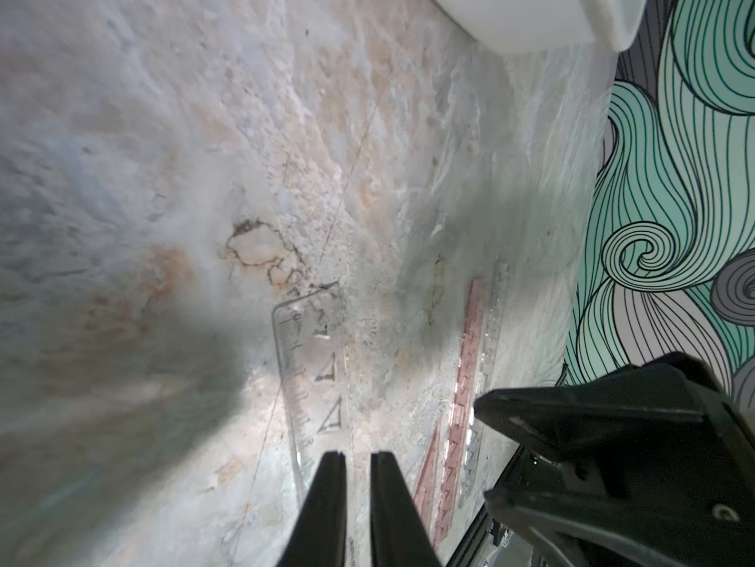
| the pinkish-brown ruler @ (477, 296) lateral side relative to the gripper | right |
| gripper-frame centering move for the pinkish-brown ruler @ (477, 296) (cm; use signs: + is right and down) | (8.8, 2.4) |
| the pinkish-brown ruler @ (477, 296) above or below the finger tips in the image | above |
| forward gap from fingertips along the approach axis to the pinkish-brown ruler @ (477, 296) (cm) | 14.5 |
